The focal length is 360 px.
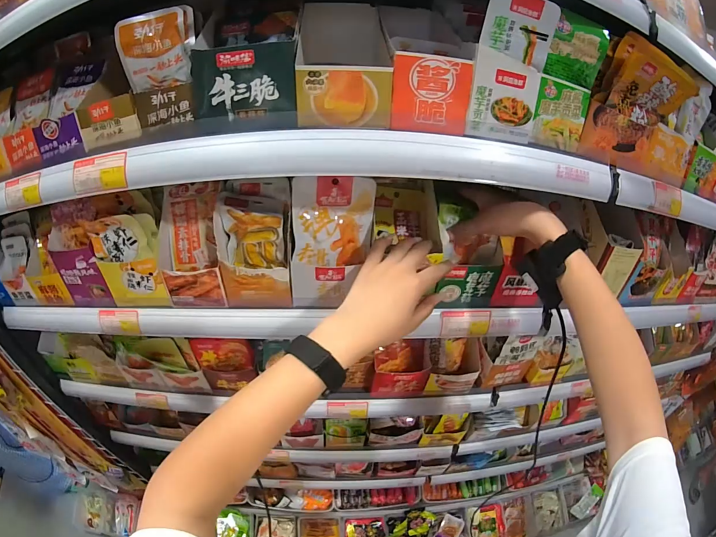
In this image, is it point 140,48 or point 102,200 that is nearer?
point 140,48

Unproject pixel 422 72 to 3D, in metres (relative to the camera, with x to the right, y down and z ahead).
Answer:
(0.057, -0.165, 0.263)

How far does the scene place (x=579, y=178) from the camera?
30.7 centimetres

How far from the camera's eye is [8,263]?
0.367 metres

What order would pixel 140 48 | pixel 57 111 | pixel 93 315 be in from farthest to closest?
pixel 93 315, pixel 57 111, pixel 140 48

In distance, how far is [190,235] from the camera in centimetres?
41.5

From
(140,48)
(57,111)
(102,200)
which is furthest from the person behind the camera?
(102,200)

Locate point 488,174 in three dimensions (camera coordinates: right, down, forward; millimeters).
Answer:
(121, -87, 306)

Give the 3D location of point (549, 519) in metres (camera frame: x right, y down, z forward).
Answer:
(0.846, 1.012, 1.058)

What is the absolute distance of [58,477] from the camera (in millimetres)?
860

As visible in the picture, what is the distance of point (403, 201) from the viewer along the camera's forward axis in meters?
0.474

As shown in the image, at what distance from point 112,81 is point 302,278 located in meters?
0.335

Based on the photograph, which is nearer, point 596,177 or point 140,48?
point 140,48

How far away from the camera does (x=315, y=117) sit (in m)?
0.290

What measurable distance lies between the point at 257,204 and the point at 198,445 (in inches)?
10.78

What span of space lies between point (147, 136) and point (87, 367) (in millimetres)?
482

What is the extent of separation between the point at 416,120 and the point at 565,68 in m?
0.168

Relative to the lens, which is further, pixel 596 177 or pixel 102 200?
pixel 102 200

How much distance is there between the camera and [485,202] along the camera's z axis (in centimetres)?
39.8

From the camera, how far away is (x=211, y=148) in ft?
0.952

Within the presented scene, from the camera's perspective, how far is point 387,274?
0.355 meters

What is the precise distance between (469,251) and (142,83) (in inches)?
16.17

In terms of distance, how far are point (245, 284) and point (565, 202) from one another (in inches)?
19.29
